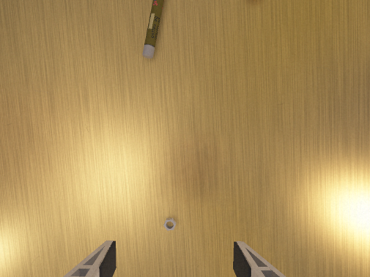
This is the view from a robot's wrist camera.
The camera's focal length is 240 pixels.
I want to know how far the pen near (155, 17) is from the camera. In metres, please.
0.201m
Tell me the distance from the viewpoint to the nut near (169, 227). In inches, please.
8.3in
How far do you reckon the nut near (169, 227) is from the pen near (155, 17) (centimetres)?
18.0cm
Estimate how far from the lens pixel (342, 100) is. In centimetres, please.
21.1cm
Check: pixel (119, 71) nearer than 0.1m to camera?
no
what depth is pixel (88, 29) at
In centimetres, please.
21.1cm
